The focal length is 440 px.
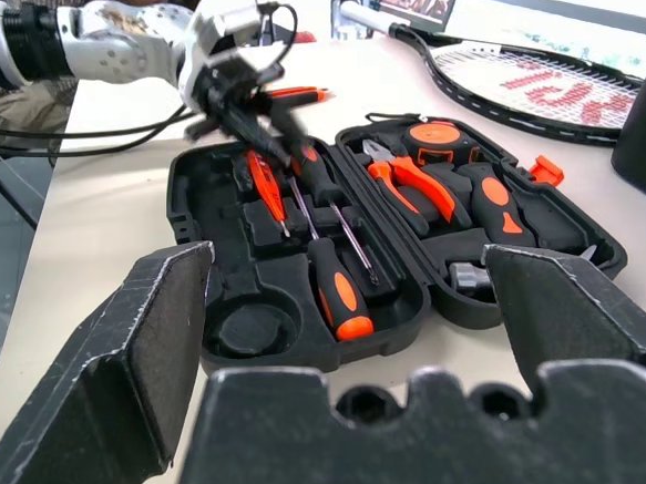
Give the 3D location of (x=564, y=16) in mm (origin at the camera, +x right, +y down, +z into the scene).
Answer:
(486, -455, 880)

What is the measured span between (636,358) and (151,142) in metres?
0.473

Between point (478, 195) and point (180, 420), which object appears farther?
point (478, 195)

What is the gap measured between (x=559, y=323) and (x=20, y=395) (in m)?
0.260

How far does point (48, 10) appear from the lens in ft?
1.155

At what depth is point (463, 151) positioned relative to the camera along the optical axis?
392 mm

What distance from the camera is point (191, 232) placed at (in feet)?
0.962

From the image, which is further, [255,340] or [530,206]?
[530,206]

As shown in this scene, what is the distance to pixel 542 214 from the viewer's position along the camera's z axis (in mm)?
328

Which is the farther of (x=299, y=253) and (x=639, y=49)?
(x=639, y=49)

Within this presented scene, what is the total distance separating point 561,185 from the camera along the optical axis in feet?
1.360

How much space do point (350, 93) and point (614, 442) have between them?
1.921ft

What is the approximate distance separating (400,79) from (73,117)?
0.434 m

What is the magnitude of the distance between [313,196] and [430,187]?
93mm

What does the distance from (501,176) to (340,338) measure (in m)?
0.217

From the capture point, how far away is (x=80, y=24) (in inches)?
13.83

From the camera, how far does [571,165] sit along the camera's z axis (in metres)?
0.448

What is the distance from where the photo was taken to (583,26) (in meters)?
0.856

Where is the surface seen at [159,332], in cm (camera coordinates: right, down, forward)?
(-2.5, 1.4, 6.7)

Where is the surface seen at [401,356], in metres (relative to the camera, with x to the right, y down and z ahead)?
(0.046, 0.066, 0.255)

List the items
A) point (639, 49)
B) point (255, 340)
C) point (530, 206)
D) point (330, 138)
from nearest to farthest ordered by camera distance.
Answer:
point (255, 340)
point (530, 206)
point (330, 138)
point (639, 49)

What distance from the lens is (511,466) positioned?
0.135ft

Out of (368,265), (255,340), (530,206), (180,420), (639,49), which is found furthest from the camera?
(639,49)
